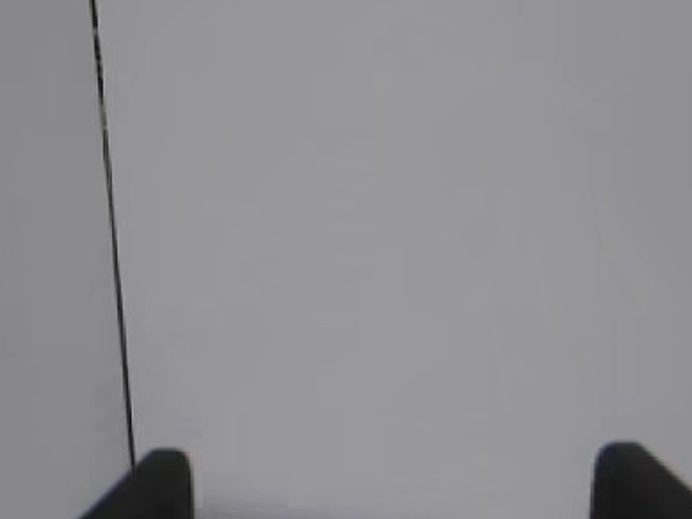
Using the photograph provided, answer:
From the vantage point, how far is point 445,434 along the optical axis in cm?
52.5

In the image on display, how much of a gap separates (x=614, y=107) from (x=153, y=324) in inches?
11.47

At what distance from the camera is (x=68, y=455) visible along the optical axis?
1.802ft

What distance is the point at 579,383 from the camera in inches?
19.61

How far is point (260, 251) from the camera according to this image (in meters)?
0.501

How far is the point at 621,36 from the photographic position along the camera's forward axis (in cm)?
42.7

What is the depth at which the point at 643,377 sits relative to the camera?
0.491 meters

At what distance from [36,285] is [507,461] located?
0.293 metres

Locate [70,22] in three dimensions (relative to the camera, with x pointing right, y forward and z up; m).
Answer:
(-0.147, 0.472, 0.127)

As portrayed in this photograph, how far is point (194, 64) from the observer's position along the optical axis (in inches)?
18.43

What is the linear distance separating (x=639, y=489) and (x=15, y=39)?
1.433 ft

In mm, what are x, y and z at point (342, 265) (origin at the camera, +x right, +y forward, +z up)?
(-2, 496, -4)

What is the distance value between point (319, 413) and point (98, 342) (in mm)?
141

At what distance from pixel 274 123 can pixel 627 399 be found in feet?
0.828

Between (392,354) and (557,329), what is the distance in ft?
0.315

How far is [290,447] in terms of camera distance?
1.796ft

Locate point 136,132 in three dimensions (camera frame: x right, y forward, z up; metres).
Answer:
(-0.116, 0.487, 0.070)

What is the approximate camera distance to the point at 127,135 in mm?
489
